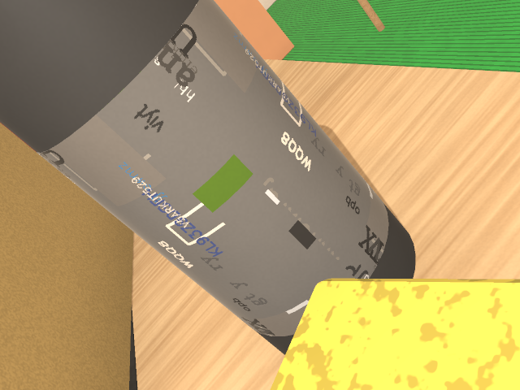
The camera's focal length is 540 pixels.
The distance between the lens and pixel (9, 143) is 26.2 cm.
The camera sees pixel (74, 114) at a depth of 10.5 cm.
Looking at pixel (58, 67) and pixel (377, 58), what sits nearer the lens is pixel (58, 67).
